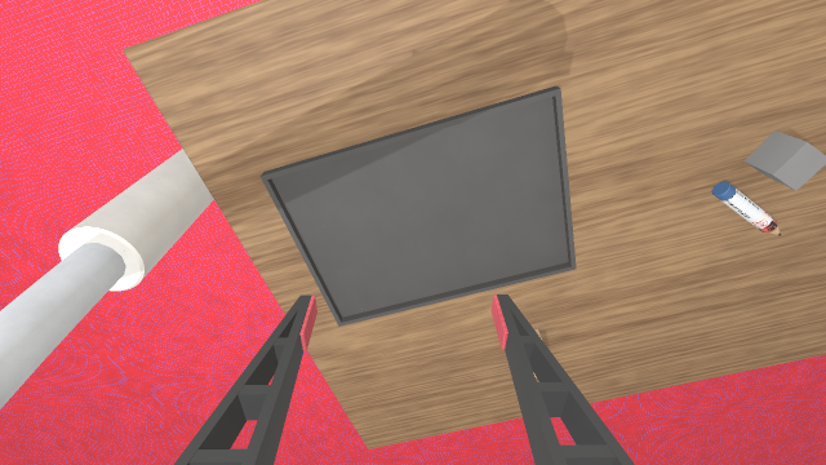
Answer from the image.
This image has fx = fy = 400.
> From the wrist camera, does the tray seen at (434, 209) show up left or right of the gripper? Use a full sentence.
The lateral correction needed for the tray seen at (434, 209) is to the right.
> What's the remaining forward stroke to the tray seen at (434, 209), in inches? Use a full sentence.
Counting only the direction the gripper points, the tray seen at (434, 209) is ahead of the jaw tips by 11.4 inches.
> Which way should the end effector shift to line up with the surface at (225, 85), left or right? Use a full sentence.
Compared with the jaws, the surface at (225, 85) is off to the left.
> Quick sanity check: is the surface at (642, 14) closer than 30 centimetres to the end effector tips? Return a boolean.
False
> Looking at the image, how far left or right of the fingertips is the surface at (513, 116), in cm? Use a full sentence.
The TCP must translate sideways to align with the surface at (513, 116), by 11.0 centimetres to the right.
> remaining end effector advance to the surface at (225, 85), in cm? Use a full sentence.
Ignoring sideways offset, the surface at (225, 85) is ahead of the fingertips along the tool axis by 28.8 centimetres.
